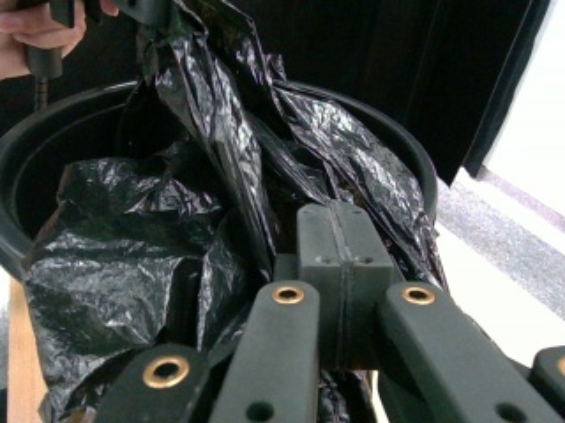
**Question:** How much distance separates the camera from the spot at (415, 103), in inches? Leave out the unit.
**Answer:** 61.6

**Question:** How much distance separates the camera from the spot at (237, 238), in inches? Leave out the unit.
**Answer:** 4.9

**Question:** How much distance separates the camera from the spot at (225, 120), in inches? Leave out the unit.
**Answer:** 5.3

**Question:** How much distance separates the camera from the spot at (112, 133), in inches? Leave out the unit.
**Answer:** 11.5

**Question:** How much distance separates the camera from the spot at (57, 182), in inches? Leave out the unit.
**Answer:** 9.9

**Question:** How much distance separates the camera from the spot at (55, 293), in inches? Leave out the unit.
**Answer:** 4.0

